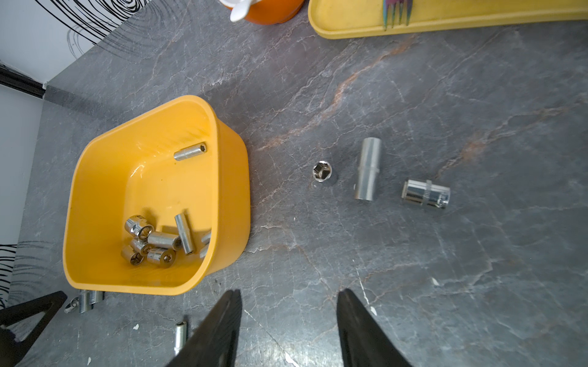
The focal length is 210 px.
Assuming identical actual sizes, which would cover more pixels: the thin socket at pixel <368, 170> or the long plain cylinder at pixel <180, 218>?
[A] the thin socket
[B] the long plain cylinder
[A]

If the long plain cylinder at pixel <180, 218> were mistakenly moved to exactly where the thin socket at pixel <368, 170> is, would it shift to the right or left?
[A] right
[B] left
[A]

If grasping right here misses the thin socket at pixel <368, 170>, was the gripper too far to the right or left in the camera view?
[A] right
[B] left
[B]

